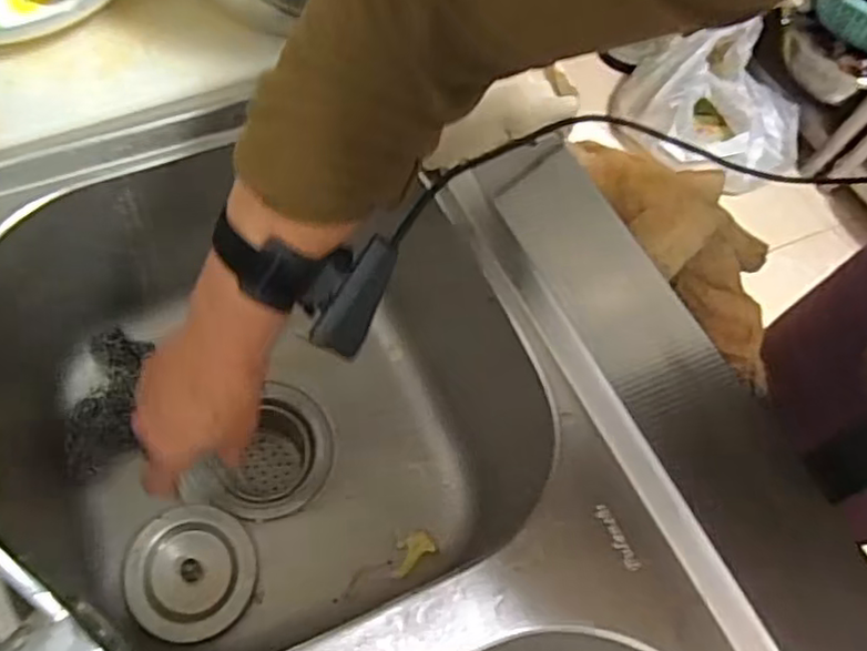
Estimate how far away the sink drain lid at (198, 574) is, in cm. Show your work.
Edge pixels: (189, 505), (189, 645)
Actual size: about 9.7 cm
Size in pixels = 645 - 505 = 140 px
Focal length: about 710 px
Distance from the camera = focal length * actual size / size in pixels = 710 * 9.7 / 140 = 49.2 cm
